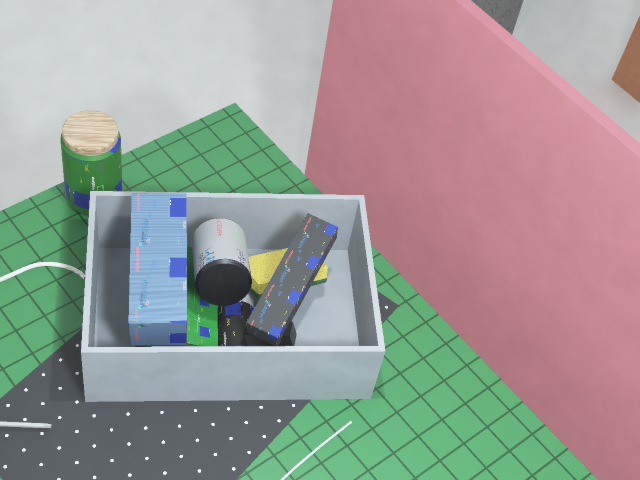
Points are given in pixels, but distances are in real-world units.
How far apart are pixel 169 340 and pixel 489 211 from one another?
583mm

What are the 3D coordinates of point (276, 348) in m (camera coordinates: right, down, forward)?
(-0.055, 0.137, 1.422)

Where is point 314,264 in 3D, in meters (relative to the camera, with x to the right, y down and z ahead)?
(-0.007, 0.032, 1.486)

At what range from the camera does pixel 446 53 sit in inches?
65.94

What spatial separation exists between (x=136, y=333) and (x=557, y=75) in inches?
25.96

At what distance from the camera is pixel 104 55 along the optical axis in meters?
3.216

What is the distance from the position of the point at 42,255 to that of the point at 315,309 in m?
0.398

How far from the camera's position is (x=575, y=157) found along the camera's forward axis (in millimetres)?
1551

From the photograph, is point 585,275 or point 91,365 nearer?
point 91,365

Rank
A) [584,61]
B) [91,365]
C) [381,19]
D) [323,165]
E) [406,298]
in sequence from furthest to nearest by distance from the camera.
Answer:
1. [584,61]
2. [323,165]
3. [381,19]
4. [406,298]
5. [91,365]

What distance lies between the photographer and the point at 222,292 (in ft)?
4.826

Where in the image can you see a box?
(158, 269)

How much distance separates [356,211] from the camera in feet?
5.285

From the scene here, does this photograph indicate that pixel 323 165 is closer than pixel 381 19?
No

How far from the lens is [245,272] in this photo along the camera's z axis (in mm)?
1459

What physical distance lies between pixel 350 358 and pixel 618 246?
0.416 metres

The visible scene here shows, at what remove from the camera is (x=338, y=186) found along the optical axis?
2.101 metres

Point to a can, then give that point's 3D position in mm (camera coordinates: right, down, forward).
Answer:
(221,262), at (-126, 29, 1447)

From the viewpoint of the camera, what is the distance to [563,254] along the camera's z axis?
5.461 feet
